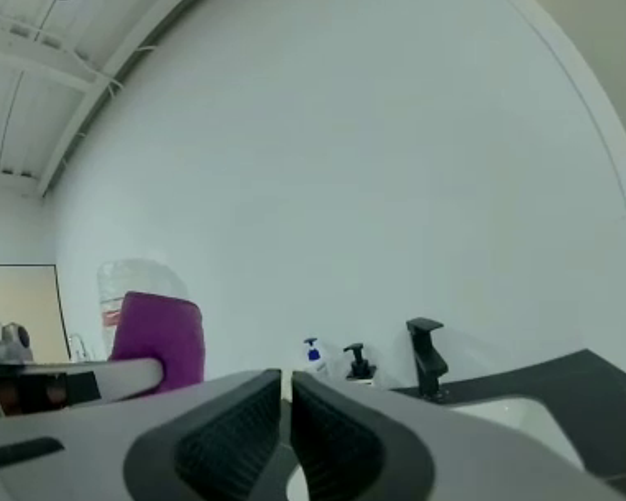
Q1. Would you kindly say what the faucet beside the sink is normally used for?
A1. It is normally used to supply running water for washing.

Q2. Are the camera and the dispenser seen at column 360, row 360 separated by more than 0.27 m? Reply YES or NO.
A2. YES

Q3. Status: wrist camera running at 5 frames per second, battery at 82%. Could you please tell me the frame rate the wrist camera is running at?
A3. The wrist camera is running at 5 frames per second.

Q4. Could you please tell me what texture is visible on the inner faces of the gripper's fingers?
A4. Fine ridges

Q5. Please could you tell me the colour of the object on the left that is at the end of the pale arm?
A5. It is purple.

